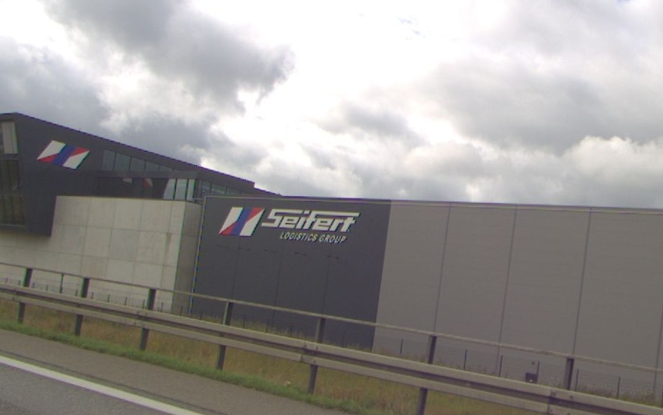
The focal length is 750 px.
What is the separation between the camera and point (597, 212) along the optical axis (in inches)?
2417

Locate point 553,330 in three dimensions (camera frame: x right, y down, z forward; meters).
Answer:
(19.15, 10.10, 62.13)

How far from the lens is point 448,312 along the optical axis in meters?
70.0

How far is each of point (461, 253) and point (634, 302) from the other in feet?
58.5

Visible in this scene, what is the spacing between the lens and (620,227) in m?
59.8

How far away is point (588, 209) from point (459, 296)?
579 inches

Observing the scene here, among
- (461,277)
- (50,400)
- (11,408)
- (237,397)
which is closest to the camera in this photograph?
(11,408)

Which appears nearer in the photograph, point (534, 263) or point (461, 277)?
point (534, 263)

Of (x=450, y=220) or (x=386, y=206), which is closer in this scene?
(x=450, y=220)

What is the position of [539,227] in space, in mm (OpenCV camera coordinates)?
(18395, 1504, 64883)

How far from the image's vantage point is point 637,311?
5729 cm

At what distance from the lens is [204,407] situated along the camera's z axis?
28.0 ft

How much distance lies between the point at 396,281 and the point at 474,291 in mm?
9377

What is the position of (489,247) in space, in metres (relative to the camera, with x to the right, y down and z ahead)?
(14.57, 3.40, 68.06)

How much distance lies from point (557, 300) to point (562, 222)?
6550mm

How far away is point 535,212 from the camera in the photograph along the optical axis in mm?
65557

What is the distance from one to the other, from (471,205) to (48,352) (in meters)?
60.8

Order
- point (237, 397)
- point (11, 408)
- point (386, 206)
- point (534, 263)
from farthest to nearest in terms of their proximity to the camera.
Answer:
point (386, 206) → point (534, 263) → point (237, 397) → point (11, 408)

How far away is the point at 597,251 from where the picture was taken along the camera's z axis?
6069cm

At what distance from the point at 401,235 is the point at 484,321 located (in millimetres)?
13226

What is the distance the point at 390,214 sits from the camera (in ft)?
253

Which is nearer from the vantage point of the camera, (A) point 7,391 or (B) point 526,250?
(A) point 7,391

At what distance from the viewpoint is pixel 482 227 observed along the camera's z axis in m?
69.0
